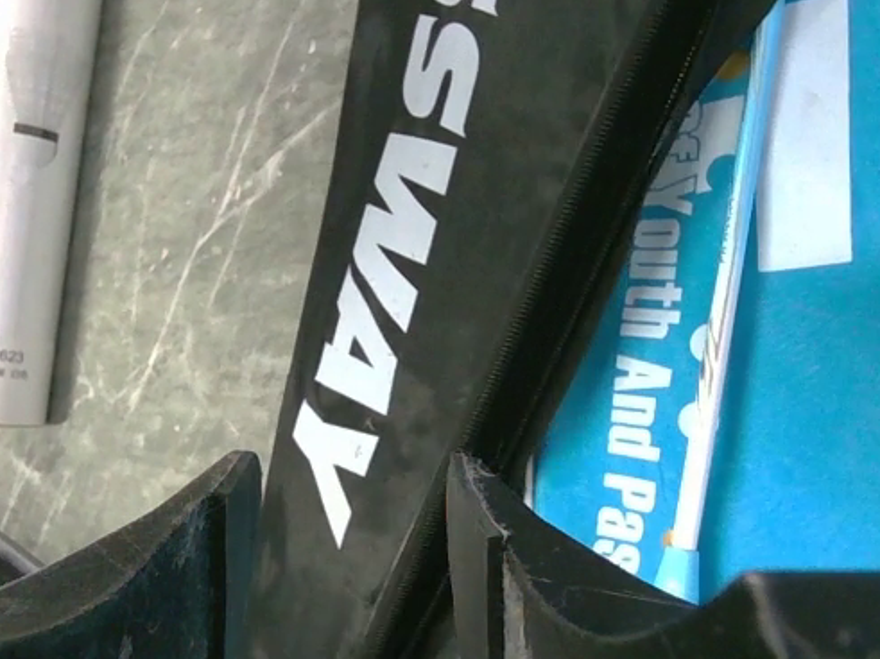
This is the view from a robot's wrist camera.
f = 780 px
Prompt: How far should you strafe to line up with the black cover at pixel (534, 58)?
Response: Right 5.6 cm

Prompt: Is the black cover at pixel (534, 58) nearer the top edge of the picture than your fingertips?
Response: Yes

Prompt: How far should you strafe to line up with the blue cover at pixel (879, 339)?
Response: Right 13.9 cm

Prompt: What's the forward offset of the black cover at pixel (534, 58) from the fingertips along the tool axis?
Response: 16.8 cm

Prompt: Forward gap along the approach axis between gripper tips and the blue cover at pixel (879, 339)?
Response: 6.0 cm

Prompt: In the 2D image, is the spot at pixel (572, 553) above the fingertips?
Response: No

